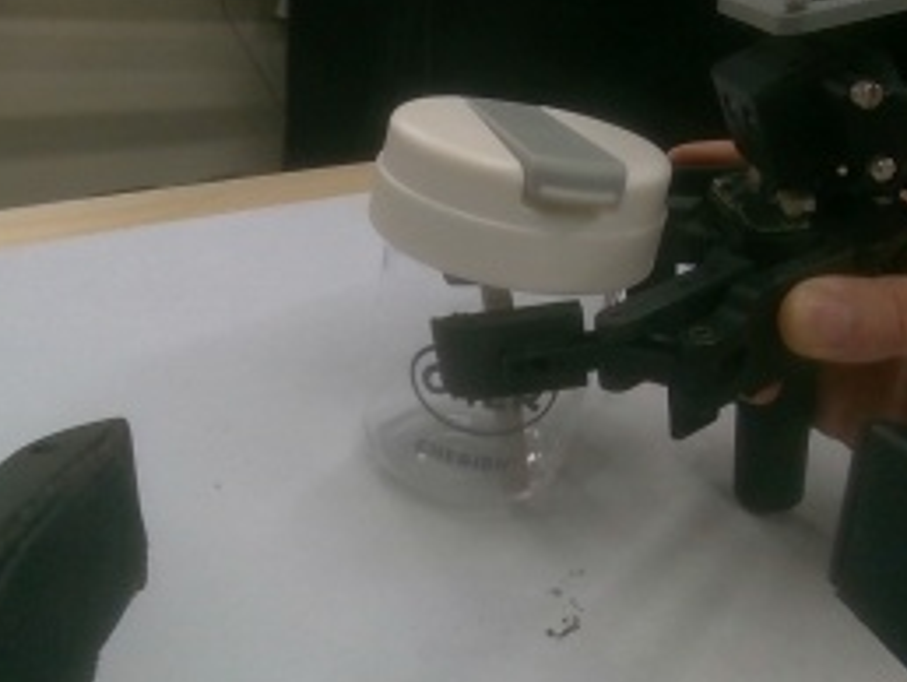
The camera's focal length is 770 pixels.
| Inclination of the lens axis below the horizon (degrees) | 28 |
